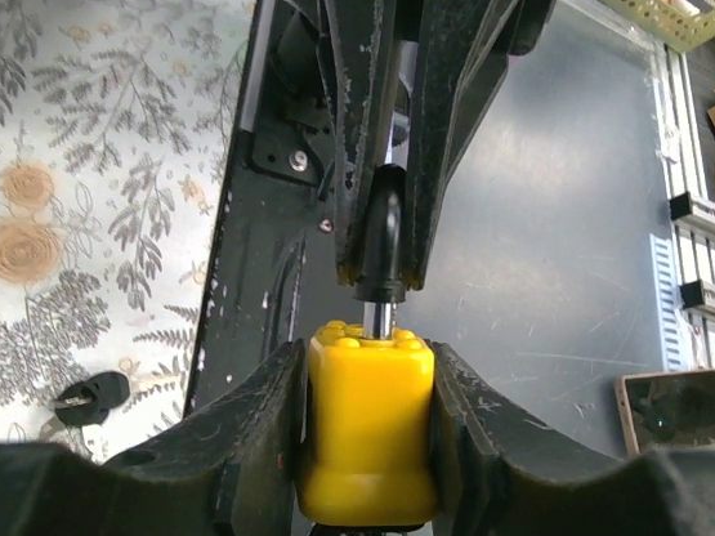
the yellow padlock seen at x=371, y=420 depth estimate: 10.8 cm
est. distance the yellow padlock seen at x=371, y=420 to the spare black key seen at x=88, y=396: 26.2 cm
foreground pick, the spare black key seen at x=88, y=396 vs point x=501, y=156: the spare black key seen at x=88, y=396
point x=468, y=53 z distance from camera: 10.4 cm
